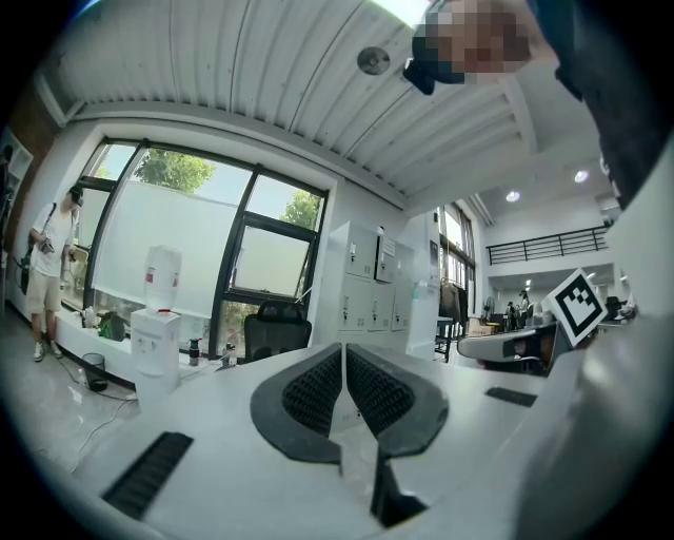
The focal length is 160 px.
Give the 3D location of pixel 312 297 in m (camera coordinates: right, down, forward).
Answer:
(-0.291, 0.325, 1.698)

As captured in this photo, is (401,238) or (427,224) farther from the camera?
(427,224)

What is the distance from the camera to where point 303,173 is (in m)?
1.747

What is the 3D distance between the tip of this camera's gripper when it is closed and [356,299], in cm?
117.3

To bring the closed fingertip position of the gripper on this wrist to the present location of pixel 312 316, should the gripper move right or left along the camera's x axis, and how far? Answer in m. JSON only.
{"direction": "left", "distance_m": 0.283}

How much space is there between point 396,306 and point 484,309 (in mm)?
5246

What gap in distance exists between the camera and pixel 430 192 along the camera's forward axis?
1.985 meters

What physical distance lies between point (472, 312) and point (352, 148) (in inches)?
230.91

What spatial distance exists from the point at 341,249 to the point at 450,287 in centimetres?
259.7

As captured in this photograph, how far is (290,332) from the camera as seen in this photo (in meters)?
1.176

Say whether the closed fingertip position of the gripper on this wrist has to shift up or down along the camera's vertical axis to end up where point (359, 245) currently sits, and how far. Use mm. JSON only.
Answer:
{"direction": "up", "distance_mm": 249}

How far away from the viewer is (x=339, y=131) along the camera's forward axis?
56.33 inches

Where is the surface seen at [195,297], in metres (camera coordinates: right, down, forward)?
(-1.422, 0.295, 1.244)

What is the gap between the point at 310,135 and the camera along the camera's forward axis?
1.506 m

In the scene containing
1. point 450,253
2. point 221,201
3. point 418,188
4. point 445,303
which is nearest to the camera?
point 221,201

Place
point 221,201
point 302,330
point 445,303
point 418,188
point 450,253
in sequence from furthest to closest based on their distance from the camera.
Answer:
point 450,253 → point 445,303 → point 418,188 → point 221,201 → point 302,330

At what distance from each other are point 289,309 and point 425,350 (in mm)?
1571

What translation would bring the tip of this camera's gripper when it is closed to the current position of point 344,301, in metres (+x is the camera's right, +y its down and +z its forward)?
(0.037, 0.201, 1.096)

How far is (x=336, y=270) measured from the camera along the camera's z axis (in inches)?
52.15

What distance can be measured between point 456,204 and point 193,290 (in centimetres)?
692.0

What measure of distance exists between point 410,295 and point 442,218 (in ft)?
10.791

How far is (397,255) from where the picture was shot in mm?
1548

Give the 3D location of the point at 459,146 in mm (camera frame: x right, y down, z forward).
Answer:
(1330, -1348, 1236)

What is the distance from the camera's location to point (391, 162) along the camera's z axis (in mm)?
1761

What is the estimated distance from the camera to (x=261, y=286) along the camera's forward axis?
69.69 inches

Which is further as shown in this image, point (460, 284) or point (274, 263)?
point (460, 284)

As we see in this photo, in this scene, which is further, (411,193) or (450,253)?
(450,253)
